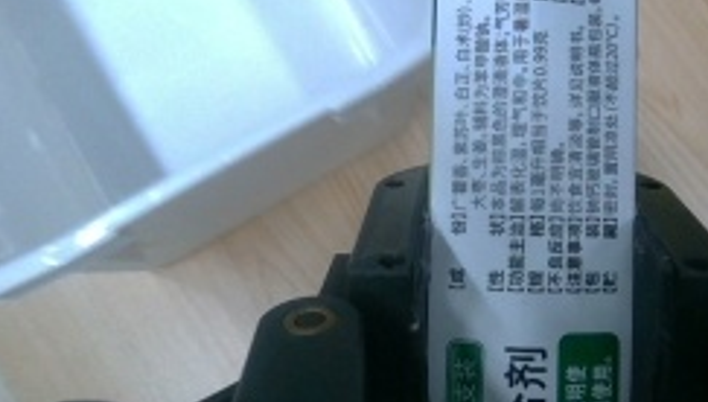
Pixel x=590, y=39 lies at roughly 8.6 cm from the camera.
In this image, the depth of pixel x=289, y=400 is roughly 6.2 cm.
The range offset of pixel x=190, y=304 beyond pixel x=1, y=199 is 5.8 cm.
Of pixel x=342, y=103 and pixel x=549, y=298, the one sitting further away is pixel x=342, y=103.
